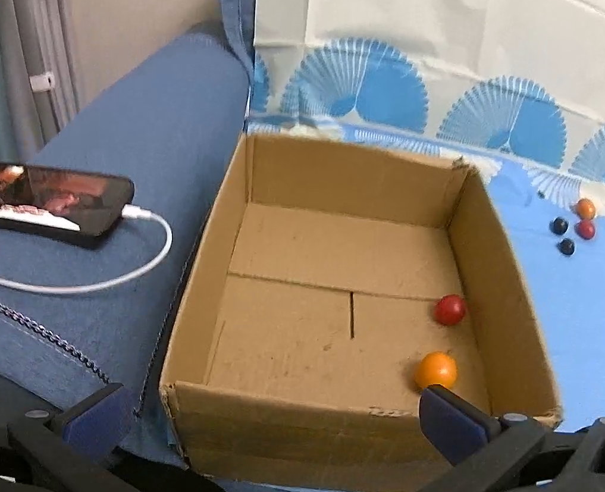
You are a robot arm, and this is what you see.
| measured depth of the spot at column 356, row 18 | 67.6 centimeters |
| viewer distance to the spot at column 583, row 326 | 49.0 centimeters |
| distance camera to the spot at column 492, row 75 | 70.6 centimeters |
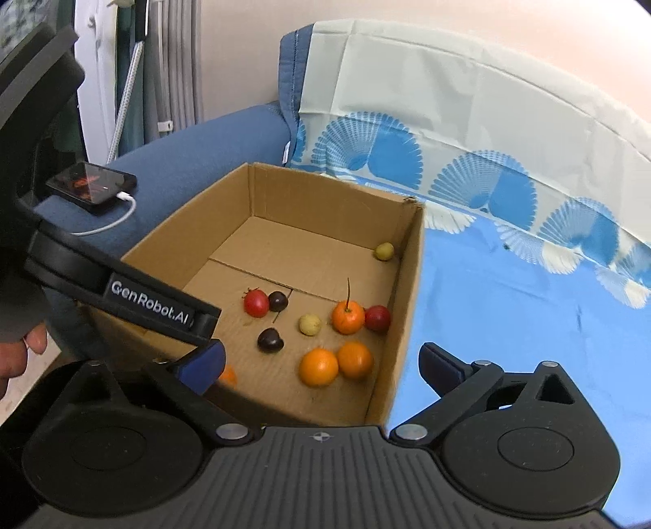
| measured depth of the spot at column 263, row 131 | 59.2 centimeters |
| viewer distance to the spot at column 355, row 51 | 56.0 centimeters |
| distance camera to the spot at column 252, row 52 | 77.5 centimeters |
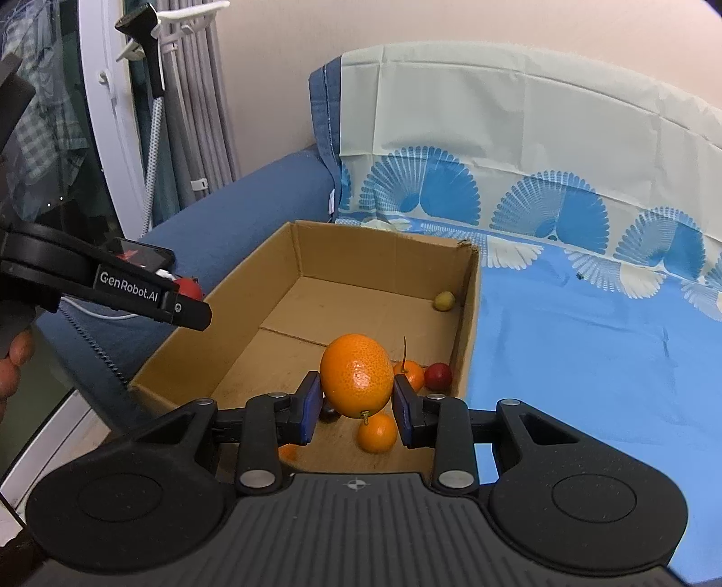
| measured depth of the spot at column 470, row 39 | 58.6 centimeters |
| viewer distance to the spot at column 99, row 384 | 26.4 centimeters |
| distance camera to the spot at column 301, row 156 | 73.5 centimeters |
